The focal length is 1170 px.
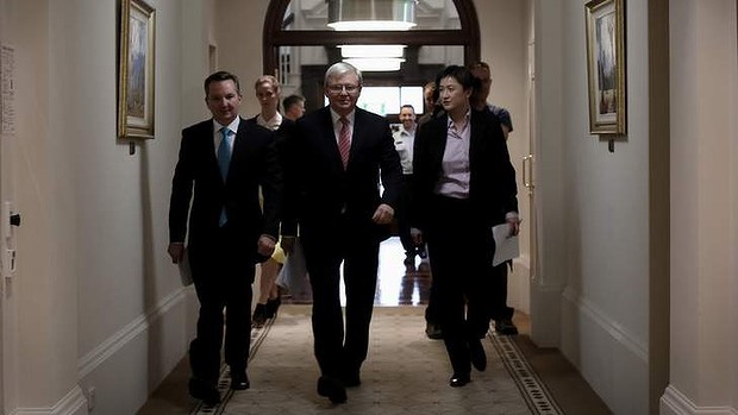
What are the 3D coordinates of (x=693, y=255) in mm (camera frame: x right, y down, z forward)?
(1253, 184, 4535)

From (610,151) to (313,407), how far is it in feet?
6.74

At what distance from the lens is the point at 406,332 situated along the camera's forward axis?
8781 mm

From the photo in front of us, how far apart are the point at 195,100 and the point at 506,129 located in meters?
2.25

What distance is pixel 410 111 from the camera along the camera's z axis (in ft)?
37.9

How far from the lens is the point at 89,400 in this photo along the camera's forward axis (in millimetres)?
5188

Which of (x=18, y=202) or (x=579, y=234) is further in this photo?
(x=579, y=234)

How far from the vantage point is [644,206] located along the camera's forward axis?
5375mm

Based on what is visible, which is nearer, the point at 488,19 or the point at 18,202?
the point at 18,202

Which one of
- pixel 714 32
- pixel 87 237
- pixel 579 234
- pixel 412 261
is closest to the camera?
pixel 714 32

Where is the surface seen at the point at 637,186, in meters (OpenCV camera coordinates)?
(1.26, -0.10, 5.52)

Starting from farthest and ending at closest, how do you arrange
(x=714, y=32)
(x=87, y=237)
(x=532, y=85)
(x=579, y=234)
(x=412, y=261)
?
(x=412, y=261)
(x=532, y=85)
(x=579, y=234)
(x=87, y=237)
(x=714, y=32)

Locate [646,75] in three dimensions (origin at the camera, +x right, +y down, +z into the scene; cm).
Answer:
(124, -59, 525)

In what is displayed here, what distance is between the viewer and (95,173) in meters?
5.40

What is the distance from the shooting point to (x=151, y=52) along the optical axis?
6535 mm

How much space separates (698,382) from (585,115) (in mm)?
2763

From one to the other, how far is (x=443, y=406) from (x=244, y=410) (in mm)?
1036

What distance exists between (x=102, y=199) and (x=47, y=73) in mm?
1212

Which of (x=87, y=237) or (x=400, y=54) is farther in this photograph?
(x=400, y=54)

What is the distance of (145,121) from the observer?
21.1ft

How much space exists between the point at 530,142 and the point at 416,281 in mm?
2845

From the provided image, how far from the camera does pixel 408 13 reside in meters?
11.3

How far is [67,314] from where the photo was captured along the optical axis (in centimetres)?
472
